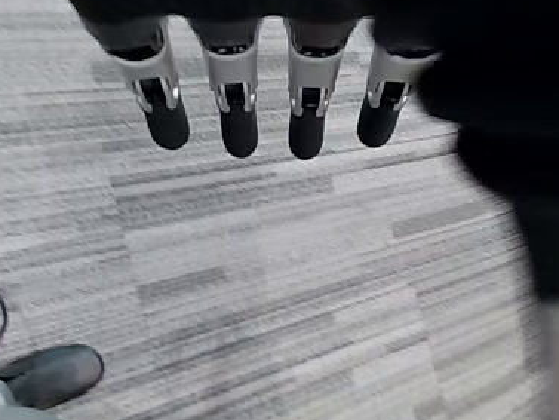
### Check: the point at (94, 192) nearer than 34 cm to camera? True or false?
false

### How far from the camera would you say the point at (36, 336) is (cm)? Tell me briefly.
Around 61.3 cm.

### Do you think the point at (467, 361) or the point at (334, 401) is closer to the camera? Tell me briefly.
The closer one is the point at (334, 401).

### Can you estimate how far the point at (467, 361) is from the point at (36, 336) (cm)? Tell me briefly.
Roughly 77.8 cm in a straight line.

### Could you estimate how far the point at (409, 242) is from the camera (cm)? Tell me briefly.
Roughly 90.5 cm.

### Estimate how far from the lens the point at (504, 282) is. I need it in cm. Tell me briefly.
99.2 cm from the camera.

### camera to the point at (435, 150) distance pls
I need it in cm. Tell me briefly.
The camera is 97.4 cm from the point at (435, 150).

